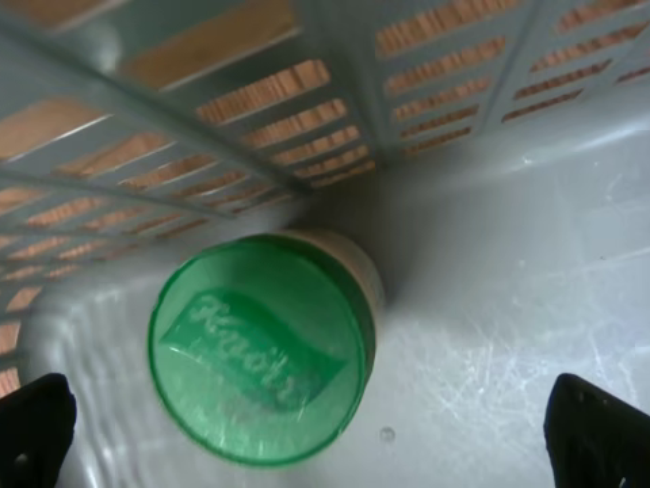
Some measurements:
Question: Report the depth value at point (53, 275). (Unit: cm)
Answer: Point (53, 275) sits about 20.4 cm away.

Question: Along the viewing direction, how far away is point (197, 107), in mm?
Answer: Maybe 86 mm.

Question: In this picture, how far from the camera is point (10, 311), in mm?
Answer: That's 208 mm.

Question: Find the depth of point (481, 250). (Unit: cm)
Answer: Estimated at 19.1 cm.

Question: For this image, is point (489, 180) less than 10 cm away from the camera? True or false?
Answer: False.

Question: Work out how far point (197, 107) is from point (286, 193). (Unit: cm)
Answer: Roughly 9.4 cm in a straight line.

